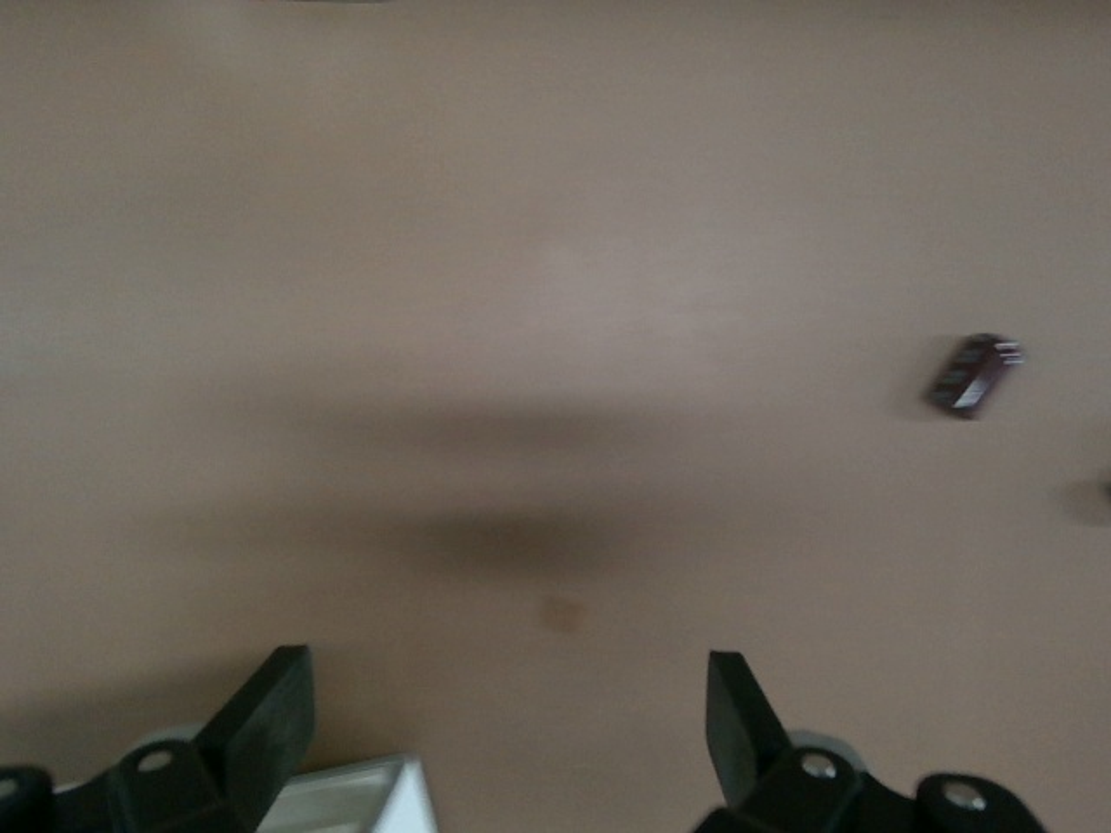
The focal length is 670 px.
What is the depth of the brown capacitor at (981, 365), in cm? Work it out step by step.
Real size ≈ 5.8 cm
Opposite edges: (942, 411), (1005, 338)
Apparent size = sqrt((1005 - 942)^2 + (411 - 338)^2) = 96 px
Distance = focal length * real size / apparent size = 670 * 5.8 / 96 = 40.5 cm
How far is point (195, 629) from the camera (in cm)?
48.5
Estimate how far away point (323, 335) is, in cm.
45.8
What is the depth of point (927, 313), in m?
0.441
